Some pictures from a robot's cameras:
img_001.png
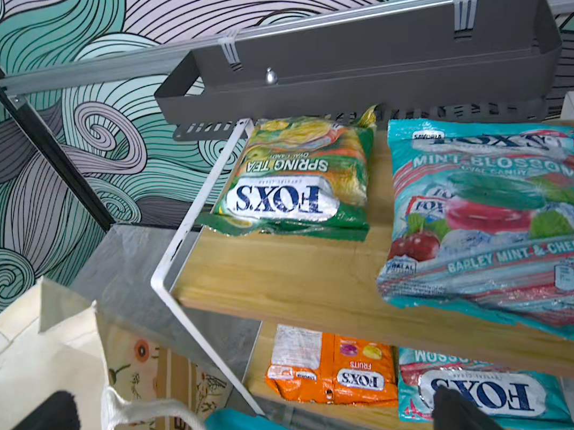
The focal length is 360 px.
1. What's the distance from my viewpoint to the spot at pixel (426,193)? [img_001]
24.5 cm
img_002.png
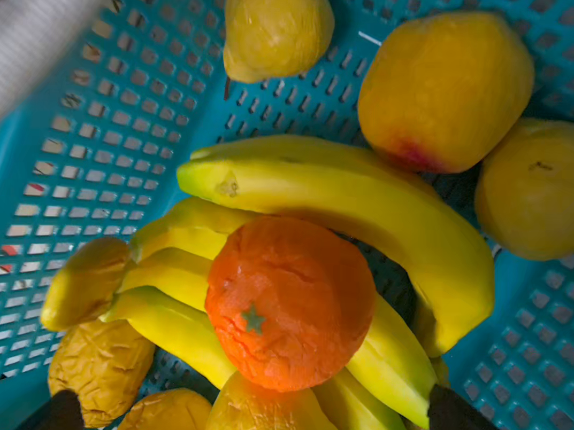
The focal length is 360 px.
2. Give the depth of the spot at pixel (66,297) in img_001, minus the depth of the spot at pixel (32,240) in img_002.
23.4 cm
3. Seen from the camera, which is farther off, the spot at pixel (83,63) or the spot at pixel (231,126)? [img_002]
the spot at pixel (231,126)
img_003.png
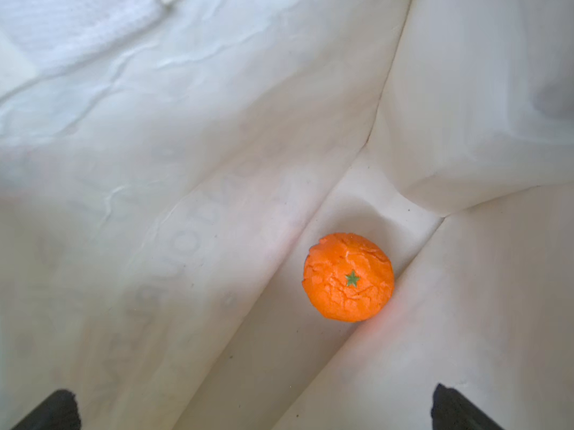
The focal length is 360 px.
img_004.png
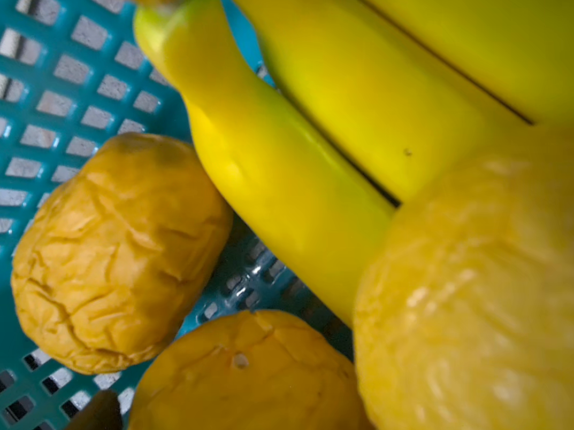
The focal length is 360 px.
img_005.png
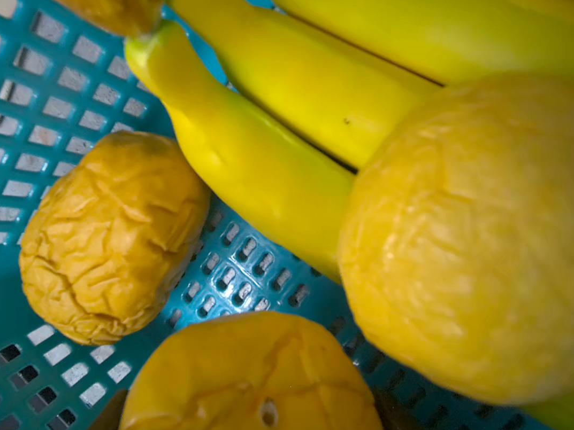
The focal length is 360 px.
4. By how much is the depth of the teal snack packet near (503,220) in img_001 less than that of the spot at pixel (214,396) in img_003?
10.6 cm
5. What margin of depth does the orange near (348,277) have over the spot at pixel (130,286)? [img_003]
7.3 cm
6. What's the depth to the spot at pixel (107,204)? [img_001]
91.3 cm
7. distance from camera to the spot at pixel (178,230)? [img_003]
22.0 cm
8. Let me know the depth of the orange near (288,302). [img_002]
12.6 cm
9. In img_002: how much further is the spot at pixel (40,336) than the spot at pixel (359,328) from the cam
7.1 cm
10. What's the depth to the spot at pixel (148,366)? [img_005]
7.1 cm
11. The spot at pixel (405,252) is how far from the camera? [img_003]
32.9 cm
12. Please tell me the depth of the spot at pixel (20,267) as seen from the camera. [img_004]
9.9 cm
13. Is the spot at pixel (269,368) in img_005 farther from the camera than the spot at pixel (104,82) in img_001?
no
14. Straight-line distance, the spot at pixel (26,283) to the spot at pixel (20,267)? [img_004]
0.5 cm
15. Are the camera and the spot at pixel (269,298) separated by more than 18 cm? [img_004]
no
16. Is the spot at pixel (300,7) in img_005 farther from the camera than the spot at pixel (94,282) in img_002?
no
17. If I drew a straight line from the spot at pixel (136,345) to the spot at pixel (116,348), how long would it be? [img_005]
0.9 cm
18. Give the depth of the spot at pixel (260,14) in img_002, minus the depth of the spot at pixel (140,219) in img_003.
-2.5 cm
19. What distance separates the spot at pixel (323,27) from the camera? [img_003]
12.5 cm
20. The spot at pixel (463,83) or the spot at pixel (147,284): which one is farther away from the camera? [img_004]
the spot at pixel (147,284)
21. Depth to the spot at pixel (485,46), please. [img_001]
40.2 cm
